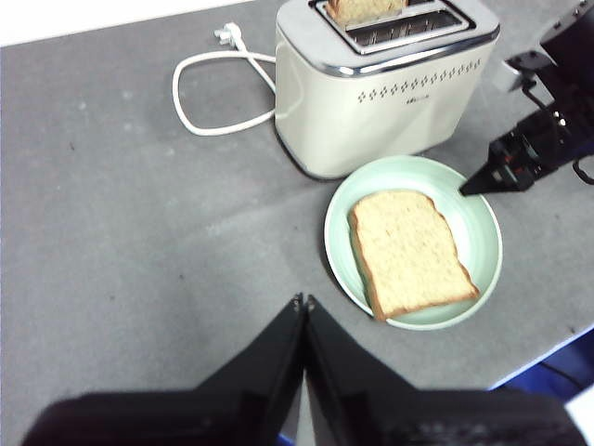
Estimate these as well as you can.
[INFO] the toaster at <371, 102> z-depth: 46 cm
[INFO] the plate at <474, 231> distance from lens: 51 cm
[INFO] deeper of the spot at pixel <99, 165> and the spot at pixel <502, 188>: the spot at pixel <99, 165>
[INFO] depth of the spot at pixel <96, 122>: 61 cm
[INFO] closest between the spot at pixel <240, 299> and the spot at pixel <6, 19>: the spot at pixel <240, 299>
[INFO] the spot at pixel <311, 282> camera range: 48 cm
